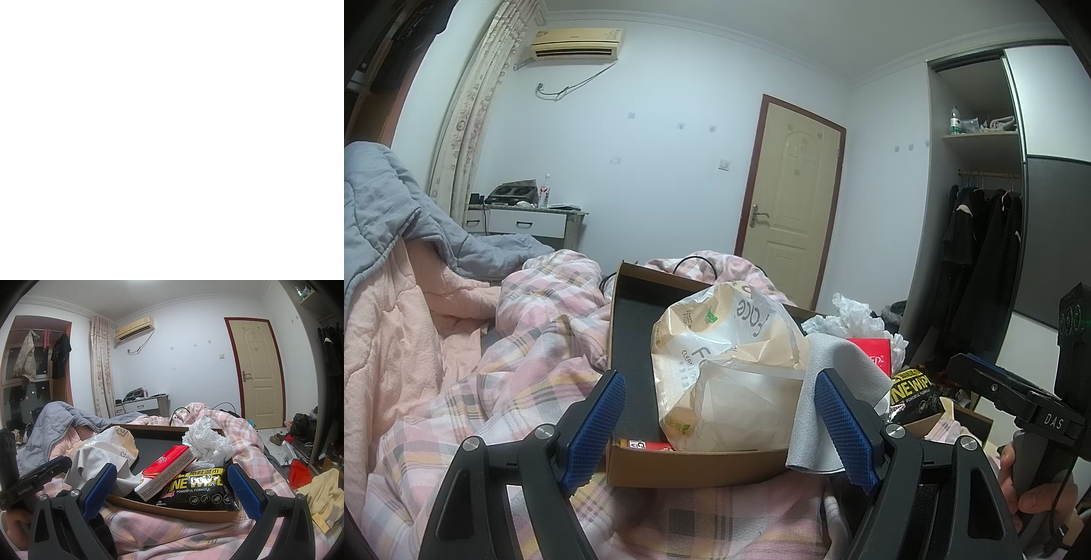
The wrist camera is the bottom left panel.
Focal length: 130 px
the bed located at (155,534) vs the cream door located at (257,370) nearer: The bed.
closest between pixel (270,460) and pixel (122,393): Pixel (270,460).
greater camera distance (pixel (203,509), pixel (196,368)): Pixel (196,368).
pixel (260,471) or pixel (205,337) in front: Pixel (260,471).
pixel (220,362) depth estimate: 1.88 m.
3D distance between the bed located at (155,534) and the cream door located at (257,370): 2.40 m.
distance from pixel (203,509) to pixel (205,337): 2.40 m.
